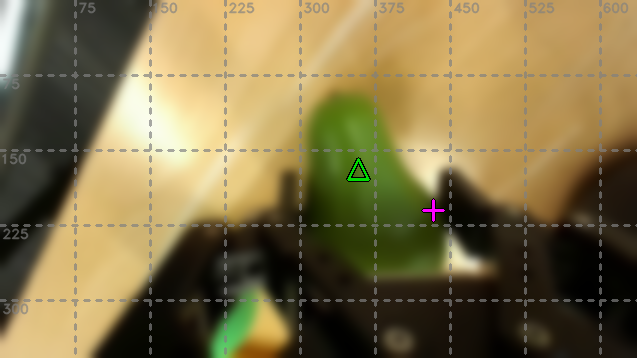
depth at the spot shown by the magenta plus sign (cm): 14.2
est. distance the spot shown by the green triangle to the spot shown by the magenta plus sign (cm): 3.4
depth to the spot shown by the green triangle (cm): 13.5
